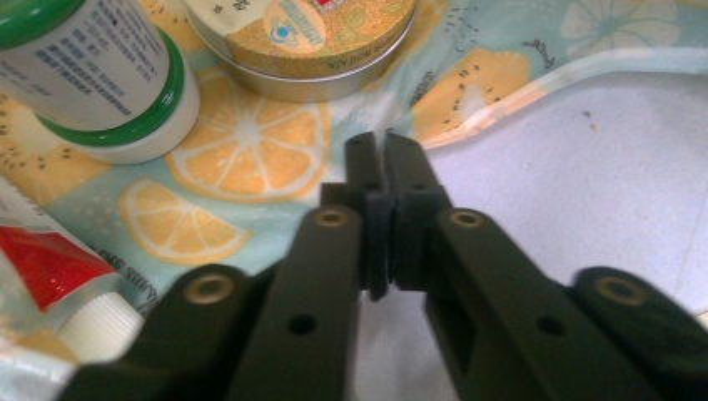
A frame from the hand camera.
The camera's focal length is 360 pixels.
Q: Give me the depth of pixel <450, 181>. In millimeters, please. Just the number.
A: 111
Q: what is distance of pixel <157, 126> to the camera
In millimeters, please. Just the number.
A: 97
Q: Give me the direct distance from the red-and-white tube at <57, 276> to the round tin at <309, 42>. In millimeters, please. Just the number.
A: 82
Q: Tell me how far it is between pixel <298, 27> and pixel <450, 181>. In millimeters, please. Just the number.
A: 62
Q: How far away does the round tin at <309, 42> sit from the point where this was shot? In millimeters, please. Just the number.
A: 96
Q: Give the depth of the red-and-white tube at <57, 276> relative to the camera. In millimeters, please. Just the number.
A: 81
